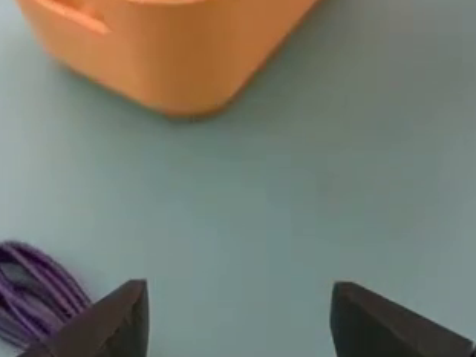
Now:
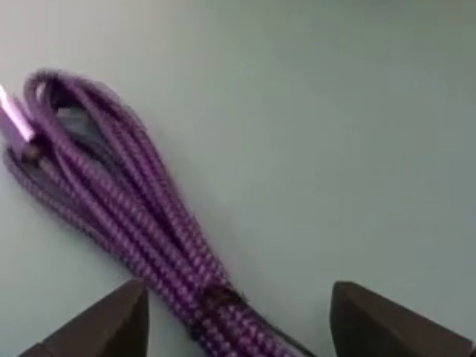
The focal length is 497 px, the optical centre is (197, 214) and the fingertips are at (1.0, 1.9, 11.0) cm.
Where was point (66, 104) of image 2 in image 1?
[4, 261]
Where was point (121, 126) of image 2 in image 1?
[50, 272]
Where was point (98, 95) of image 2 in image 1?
[30, 253]
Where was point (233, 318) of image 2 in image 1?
out of view
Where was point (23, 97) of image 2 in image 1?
out of view
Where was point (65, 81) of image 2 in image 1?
[4, 248]
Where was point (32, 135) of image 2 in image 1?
out of view
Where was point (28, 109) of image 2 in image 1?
out of view
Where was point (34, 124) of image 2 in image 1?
out of view
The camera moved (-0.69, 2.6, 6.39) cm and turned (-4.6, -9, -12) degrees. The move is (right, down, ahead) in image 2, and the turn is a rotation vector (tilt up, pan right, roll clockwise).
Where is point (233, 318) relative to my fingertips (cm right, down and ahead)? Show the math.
Match in image 1: out of view, so can't triangulate
Depth by eye ≈ 11.7 cm
Right of the camera = (x - centre x) · depth / focal length = (233 - 197) · 11.7 / 497 = 0.8 cm
Down from the camera = (y - centre y) · depth / focal length = (318 - 214) · 11.7 / 497 = 2.4 cm
Offset = (right, down, depth) - fingertips = (0.8, 2.4, 11.7) - (1.0, 1.9, 11.0) = (-0.2, 0.5, 0.7) cm
Would closing now pinch that exact spot? maybe
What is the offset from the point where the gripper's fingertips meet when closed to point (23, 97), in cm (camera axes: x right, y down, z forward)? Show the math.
Match in image 1: out of view, so can't triangulate
Depth by eye ≈ 15.5 cm
Right of the camera = (x - centre x) · depth / focal length = (23 - 197) · 15.5 / 497 = -5.4 cm
Down from the camera = (y - centre y) · depth / focal length = (97 - 214) · 15.5 / 497 = -3.6 cm
Offset = (right, down, depth) - fingertips = (-5.4, -3.6, 15.5) - (1.0, 1.9, 11.0) = (-6.4, -5.5, 4.5) cm
Would closing now pinch that exact spot? no
